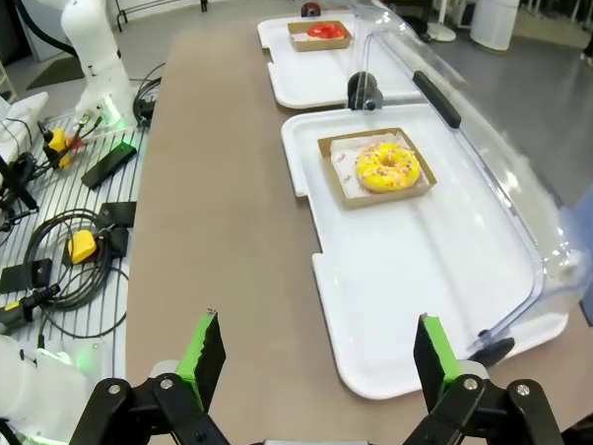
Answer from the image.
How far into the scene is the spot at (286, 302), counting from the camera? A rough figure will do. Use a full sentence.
From the lens, the spot at (286, 302) is about 41 centimeters away.

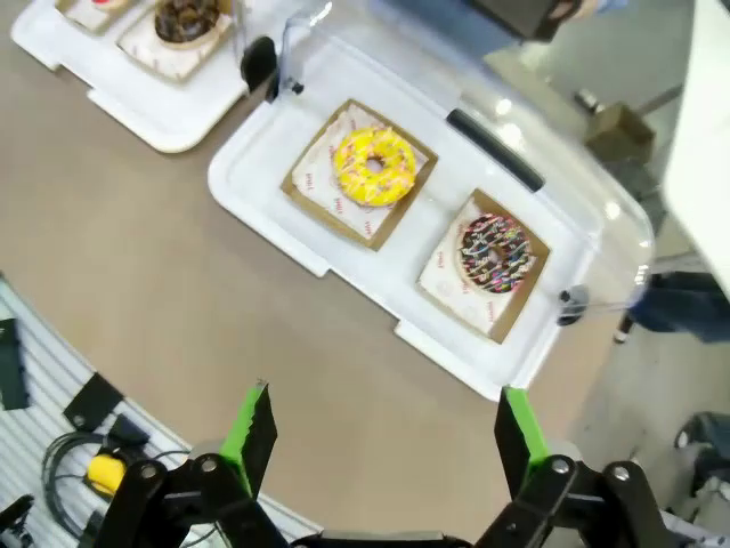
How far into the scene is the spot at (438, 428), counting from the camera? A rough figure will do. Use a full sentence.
From the lens, the spot at (438, 428) is about 48 centimeters away.

